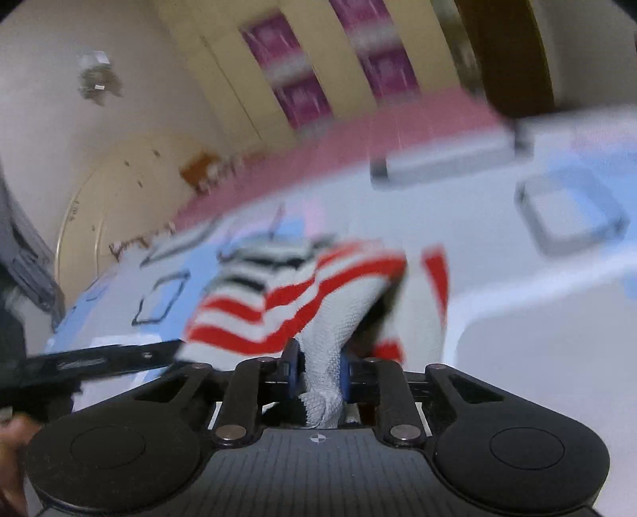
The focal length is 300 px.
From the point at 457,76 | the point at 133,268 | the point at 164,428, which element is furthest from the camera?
the point at 457,76

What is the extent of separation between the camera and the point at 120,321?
0.472 meters

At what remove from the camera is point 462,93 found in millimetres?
1412

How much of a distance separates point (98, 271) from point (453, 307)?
1572mm

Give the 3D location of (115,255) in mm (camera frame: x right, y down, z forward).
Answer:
(-1084, -104, 1309)

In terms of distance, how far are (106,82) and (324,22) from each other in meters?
1.645

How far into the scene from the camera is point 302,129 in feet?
7.764

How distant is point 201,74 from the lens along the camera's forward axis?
2038 mm

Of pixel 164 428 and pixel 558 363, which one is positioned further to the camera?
pixel 558 363

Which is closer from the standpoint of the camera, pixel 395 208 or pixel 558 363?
pixel 558 363

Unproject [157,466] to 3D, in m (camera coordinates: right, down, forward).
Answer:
(-0.031, 0.036, 0.041)

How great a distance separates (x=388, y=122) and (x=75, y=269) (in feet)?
5.814

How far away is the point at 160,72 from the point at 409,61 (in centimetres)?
199.8

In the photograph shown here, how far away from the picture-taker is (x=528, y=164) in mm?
296

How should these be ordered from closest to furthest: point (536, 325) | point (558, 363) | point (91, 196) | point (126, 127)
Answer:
1. point (558, 363)
2. point (536, 325)
3. point (91, 196)
4. point (126, 127)

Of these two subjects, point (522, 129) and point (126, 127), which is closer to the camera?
point (522, 129)

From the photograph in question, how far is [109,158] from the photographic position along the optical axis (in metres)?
1.308

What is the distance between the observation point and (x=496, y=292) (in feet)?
0.672

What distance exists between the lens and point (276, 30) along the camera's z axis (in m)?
1.758

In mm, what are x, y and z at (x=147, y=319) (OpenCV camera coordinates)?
(-283, 72, 426)

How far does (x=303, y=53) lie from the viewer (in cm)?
190.0

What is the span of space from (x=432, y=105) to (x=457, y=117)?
13.44 inches

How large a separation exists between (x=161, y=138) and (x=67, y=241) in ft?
3.416
